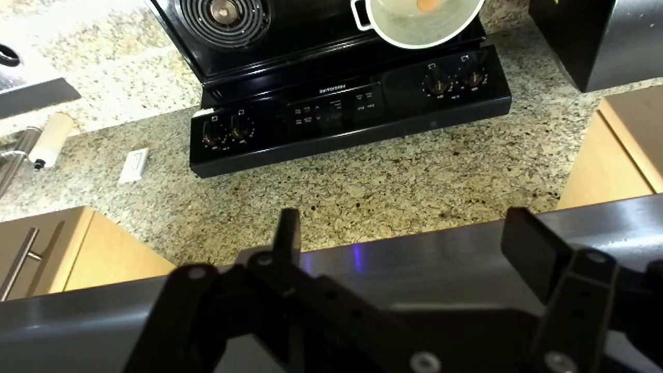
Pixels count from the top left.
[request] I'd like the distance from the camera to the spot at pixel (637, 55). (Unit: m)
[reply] 0.747
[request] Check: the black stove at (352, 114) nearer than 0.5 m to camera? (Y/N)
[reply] N
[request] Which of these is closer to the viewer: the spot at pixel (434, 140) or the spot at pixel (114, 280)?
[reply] spot at pixel (114, 280)
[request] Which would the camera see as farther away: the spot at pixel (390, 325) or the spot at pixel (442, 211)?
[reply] spot at pixel (442, 211)
